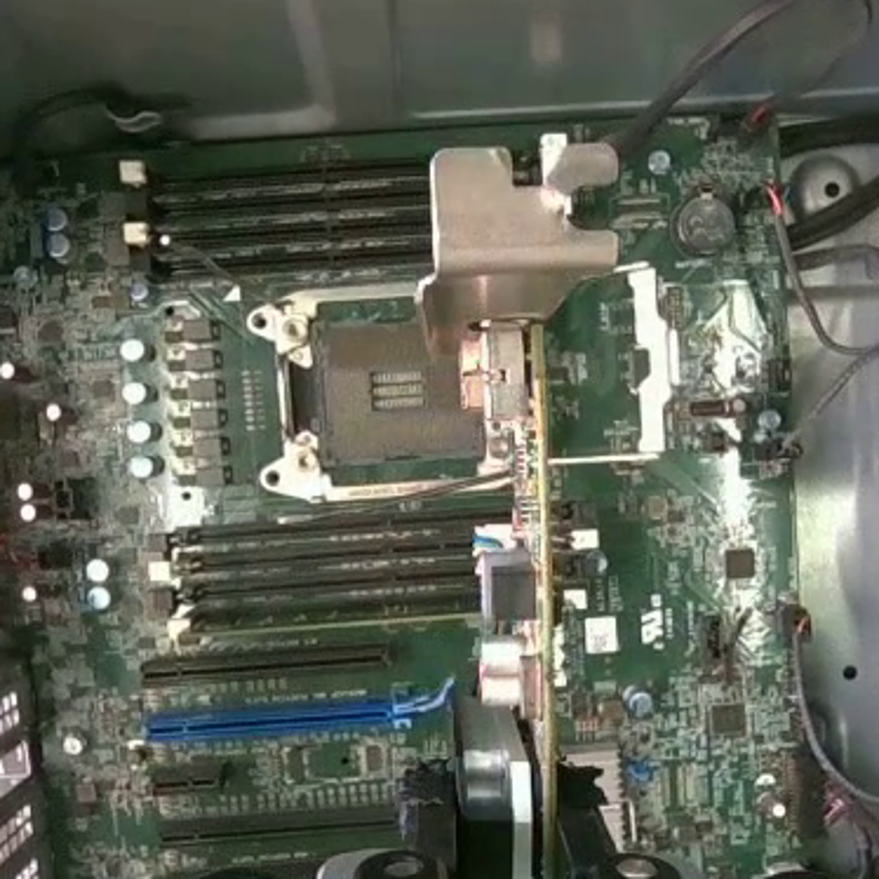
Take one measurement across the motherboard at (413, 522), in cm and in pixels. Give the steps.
Real size ~ 28.3 cm
Edges: (12, 546), (791, 500)
Apparent size = sqrt((791 - 12)**2 + (546 - 500)**2) = 780 px
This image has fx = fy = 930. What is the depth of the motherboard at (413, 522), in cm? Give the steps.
Depth = focal length * real size / apparent size = 930 * 28.3 / 780 = 33.7 cm
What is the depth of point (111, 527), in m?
0.33
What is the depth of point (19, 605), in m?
0.33
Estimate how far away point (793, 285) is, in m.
0.32
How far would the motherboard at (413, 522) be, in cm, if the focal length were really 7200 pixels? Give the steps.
Depth = focal length * real size / apparent size = 7200 * 28.3 / 780 = 261.2 cm
